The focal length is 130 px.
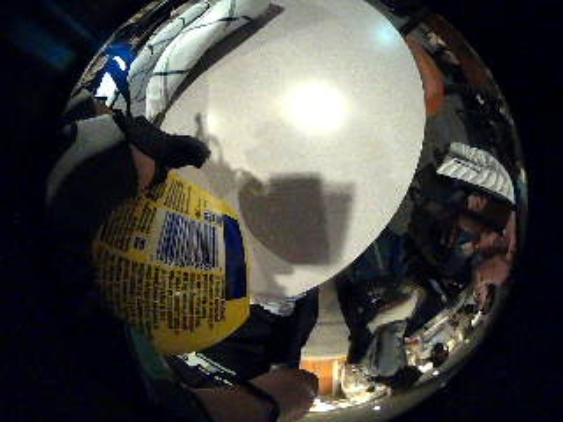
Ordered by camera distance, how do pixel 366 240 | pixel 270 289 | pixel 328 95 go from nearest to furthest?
pixel 328 95, pixel 366 240, pixel 270 289

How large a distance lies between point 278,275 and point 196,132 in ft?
0.625

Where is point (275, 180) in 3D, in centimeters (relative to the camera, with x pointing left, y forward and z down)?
(0.9, 11.5, -2.0)

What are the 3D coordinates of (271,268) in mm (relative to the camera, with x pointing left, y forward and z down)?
(17, 155, 81)

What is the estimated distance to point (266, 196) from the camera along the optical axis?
0.121m

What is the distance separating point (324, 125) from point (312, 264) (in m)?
0.143

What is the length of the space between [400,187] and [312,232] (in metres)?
0.098

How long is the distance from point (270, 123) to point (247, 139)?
0.024 meters

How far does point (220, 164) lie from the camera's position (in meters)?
0.117

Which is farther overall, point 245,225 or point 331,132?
point 245,225

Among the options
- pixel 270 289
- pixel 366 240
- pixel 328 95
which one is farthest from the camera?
pixel 270 289

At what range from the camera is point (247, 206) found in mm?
128

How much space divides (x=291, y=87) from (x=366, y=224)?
0.142 meters

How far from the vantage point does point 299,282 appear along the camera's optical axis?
0.520 ft

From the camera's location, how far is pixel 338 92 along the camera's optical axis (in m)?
0.081

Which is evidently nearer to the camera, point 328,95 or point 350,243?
point 328,95

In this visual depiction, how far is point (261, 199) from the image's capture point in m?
0.123

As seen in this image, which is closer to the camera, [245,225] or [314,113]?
[314,113]

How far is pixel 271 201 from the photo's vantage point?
0.400 ft

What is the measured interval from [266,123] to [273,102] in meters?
0.019

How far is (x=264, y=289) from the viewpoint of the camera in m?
0.173

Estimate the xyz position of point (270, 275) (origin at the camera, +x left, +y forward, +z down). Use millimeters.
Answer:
(21, 160, 94)

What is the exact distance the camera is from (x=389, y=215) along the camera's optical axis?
111 millimetres
